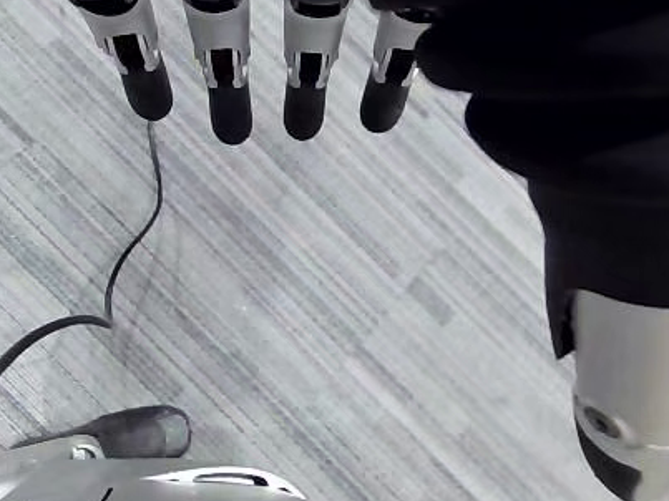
The estimated depth of the spot at pixel (x=268, y=151) from the camera is 24.9 in.
Checking the spot at pixel (x=294, y=345) against the spot at pixel (x=649, y=427), the farther from the camera turns out to be the spot at pixel (x=294, y=345).
The depth at the spot at pixel (x=291, y=347) is 23.7 in.
Looking through the camera, the spot at pixel (x=292, y=100) is about 7.2 in away.
The distance from the camera to the spot at pixel (x=67, y=68) is 22.7 in.
The Euclidean distance from the spot at pixel (x=292, y=100) to the spot at pixel (x=268, y=151) measures 18.1 in.
